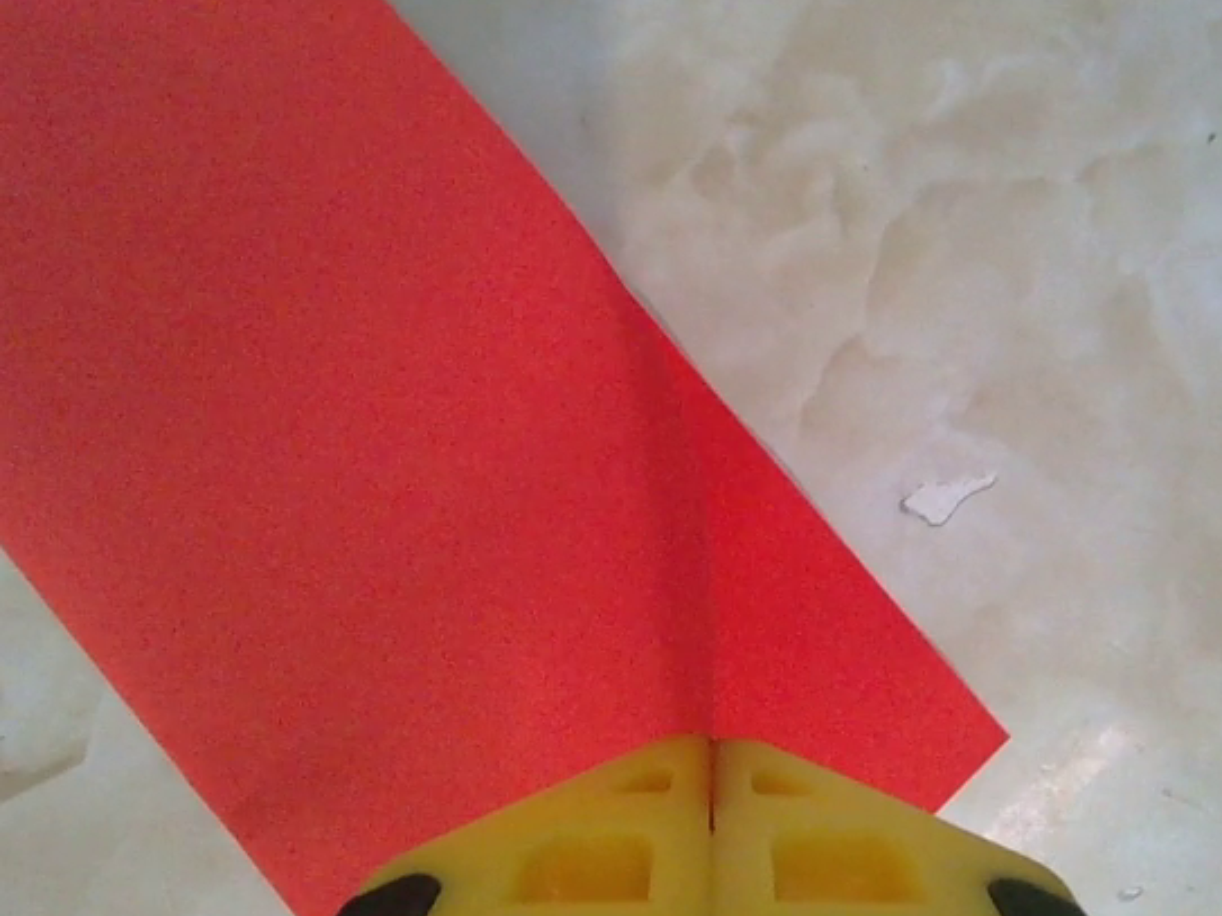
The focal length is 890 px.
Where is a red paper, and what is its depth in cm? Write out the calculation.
Position in the image: (372, 489)
Opposite edges: (123, 690), (616, 279)
Size in the image = √((616 - 123)² + (690 - 279)²) = 642 px
True size ≈ 9.7 cm
Depth = focal length · true size / size in the image = 890 · 9.7 / 642 = 13.4 cm
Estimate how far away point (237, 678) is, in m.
0.132
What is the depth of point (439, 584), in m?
0.136
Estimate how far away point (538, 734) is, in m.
0.135
